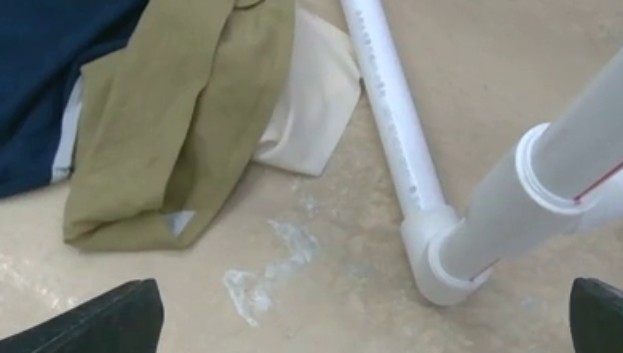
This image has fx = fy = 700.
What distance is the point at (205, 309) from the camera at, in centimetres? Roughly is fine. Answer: Looks like 38 centimetres.
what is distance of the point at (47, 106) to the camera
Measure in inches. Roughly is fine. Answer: 16 inches from the camera.
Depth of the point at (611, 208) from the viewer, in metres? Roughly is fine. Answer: Maybe 0.24 metres.
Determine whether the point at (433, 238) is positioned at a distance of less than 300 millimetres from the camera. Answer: no
